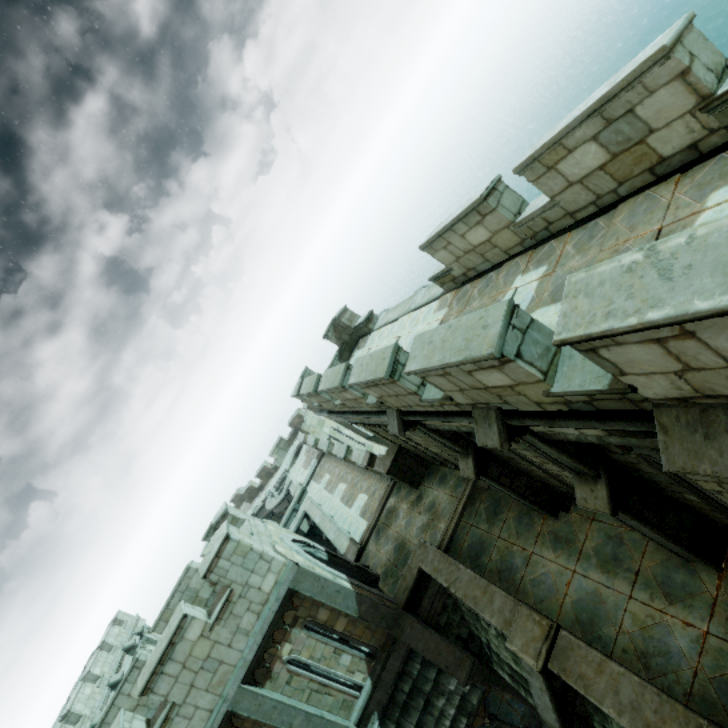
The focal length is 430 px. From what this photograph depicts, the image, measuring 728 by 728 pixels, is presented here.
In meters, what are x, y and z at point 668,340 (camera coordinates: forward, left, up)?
(2.94, -2.06, 0.15)

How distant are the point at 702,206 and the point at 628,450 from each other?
2.97 meters

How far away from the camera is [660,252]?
2910mm

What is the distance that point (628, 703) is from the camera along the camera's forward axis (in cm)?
641

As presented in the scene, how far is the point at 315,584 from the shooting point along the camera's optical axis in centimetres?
1153

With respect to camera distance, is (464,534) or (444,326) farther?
(464,534)

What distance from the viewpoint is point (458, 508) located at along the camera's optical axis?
536 inches

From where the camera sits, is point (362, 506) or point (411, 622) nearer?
point (411, 622)

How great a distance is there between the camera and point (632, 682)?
21.4 ft

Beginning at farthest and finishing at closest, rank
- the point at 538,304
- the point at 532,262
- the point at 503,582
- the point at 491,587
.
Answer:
the point at 503,582 → the point at 491,587 → the point at 532,262 → the point at 538,304

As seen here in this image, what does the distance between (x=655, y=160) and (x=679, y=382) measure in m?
3.69

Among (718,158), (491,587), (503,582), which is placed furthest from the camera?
(503,582)

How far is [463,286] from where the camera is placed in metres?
10.1

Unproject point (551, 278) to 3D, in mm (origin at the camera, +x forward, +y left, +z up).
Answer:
(6804, -2938, 1339)

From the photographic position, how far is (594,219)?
6.64 m

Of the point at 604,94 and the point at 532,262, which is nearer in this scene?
the point at 604,94

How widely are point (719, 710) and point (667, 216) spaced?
22.5 feet

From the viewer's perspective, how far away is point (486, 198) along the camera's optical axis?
7547 millimetres

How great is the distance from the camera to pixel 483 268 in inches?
365

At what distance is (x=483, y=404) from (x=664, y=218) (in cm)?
313

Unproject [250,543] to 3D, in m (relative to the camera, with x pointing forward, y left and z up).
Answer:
(11.24, 3.05, -4.82)

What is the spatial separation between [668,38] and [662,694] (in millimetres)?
8312

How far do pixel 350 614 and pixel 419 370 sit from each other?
9081 mm
